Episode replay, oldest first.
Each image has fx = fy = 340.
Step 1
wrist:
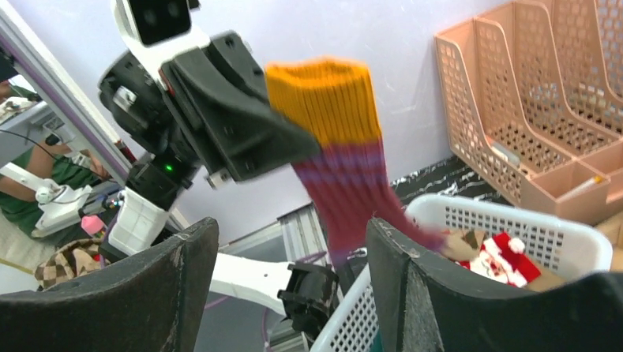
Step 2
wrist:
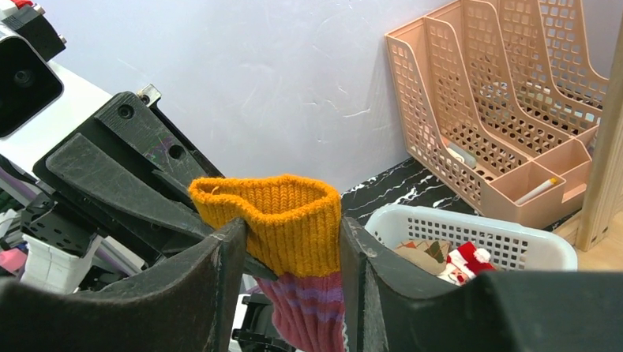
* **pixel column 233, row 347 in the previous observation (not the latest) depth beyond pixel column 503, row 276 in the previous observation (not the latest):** 11.9 centimeters
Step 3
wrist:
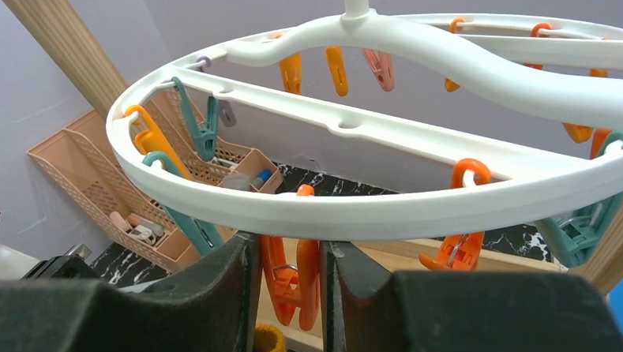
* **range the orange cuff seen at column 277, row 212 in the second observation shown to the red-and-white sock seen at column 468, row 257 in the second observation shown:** 41.4 centimeters
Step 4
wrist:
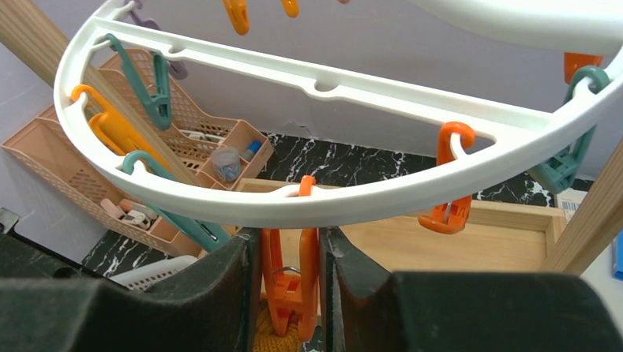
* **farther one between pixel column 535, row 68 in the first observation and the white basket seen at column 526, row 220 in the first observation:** pixel column 535, row 68 in the first observation
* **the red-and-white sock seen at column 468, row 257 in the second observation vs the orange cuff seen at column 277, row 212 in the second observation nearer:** the orange cuff
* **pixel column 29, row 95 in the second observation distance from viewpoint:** 16.4 centimeters
